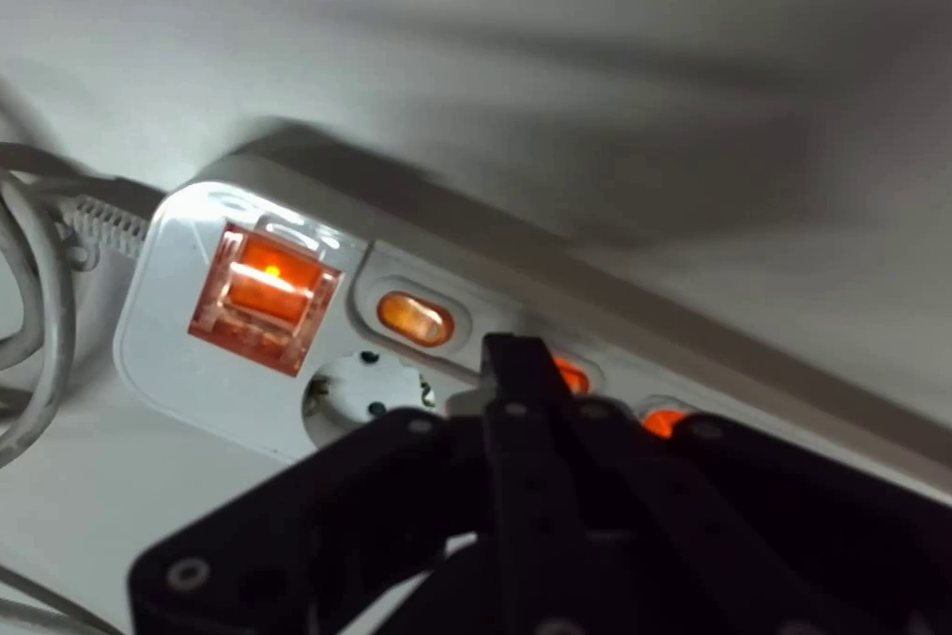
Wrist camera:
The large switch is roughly 33 mm across.
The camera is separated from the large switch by 187 mm.
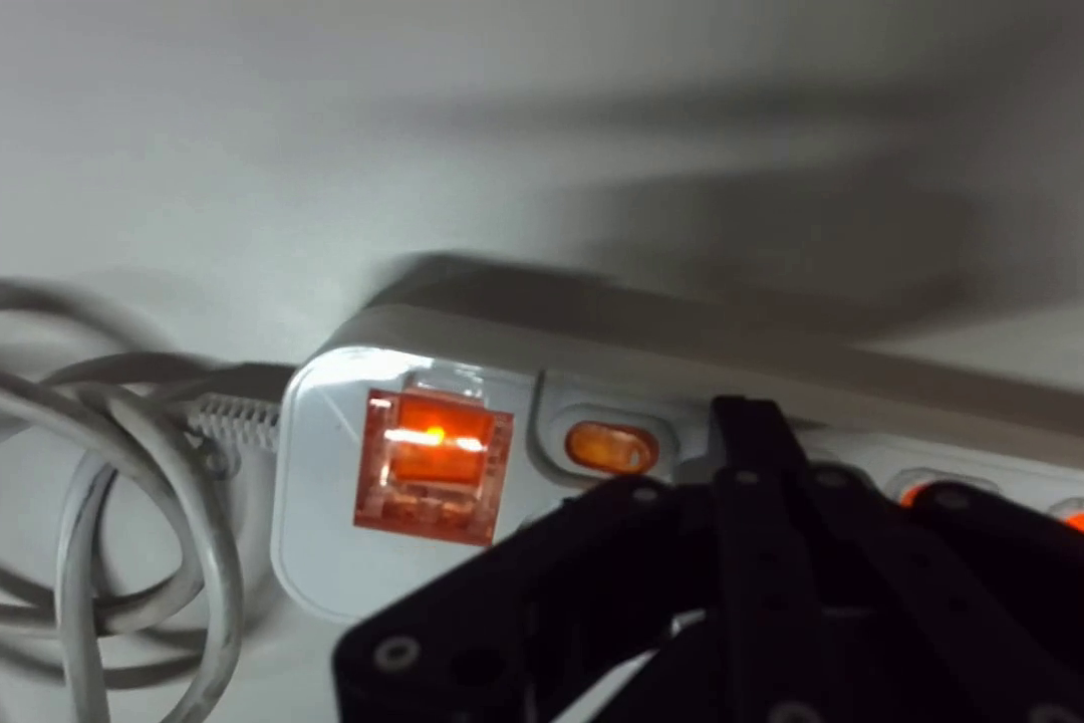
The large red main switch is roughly 33 mm across.
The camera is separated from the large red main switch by 172 mm.
